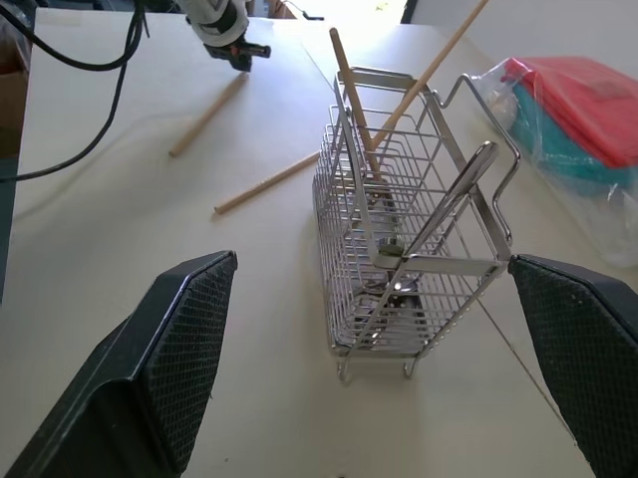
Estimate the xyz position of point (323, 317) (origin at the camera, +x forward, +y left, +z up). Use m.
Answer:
(0.332, -0.008, -0.066)

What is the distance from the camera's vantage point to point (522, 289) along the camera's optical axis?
9.4 centimetres

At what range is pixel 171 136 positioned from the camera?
1.474ft

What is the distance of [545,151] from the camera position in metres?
0.52

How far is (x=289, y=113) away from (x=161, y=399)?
49.6 cm

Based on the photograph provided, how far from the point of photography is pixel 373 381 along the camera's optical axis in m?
0.30

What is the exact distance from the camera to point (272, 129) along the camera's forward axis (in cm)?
49.1

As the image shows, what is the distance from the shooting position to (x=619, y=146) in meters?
0.48

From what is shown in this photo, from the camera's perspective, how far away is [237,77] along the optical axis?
55.4 centimetres

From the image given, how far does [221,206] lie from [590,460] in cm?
35.1

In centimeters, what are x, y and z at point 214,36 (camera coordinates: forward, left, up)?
(45.8, 11.7, 23.8)

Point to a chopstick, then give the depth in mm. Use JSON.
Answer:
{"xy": [207, 116], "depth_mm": 481}

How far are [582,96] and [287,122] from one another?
412 mm

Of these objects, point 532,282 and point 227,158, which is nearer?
point 532,282

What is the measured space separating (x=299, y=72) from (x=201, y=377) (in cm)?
58.5

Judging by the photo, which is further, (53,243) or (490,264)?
(53,243)

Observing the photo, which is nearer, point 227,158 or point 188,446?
point 188,446

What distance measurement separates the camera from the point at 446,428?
0.29m
